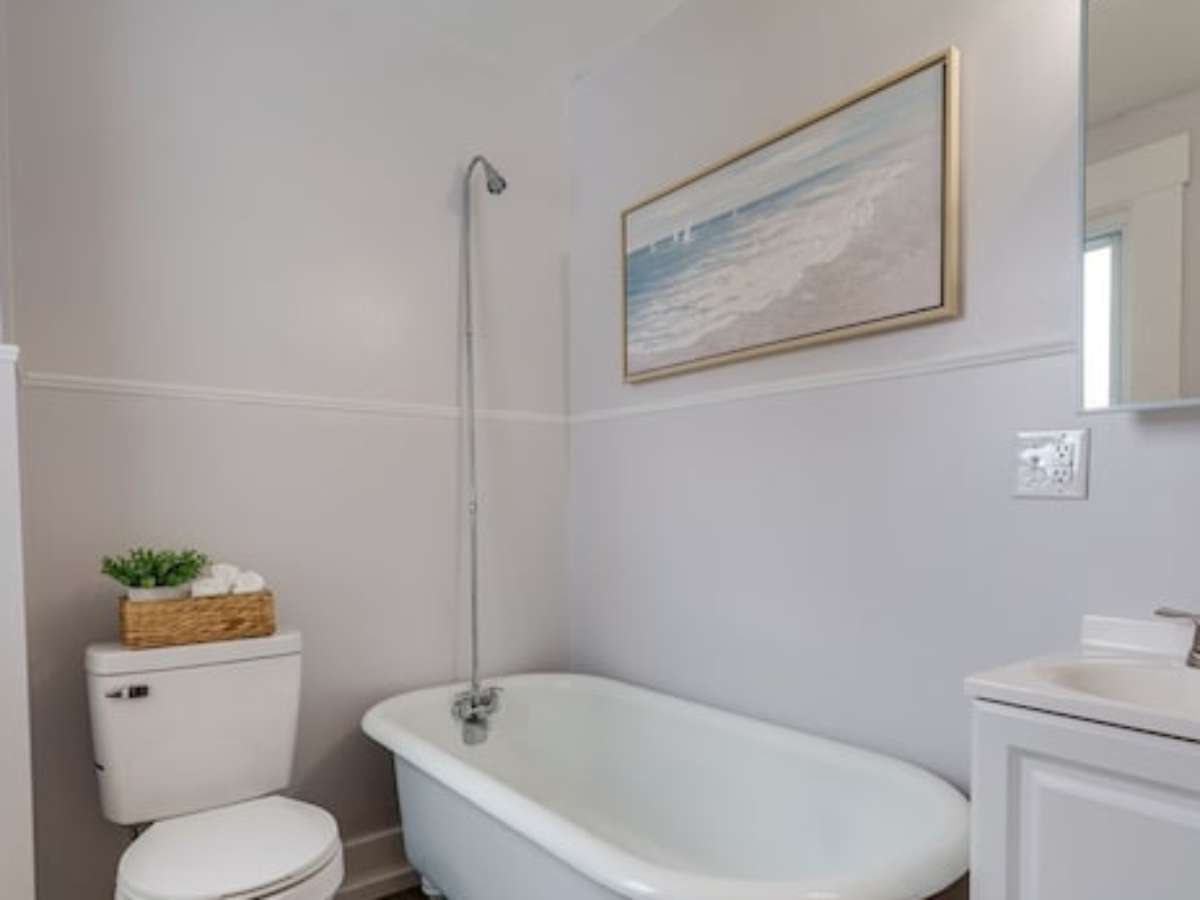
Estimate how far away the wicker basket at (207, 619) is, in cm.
166.8
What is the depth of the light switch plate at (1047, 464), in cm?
137.5
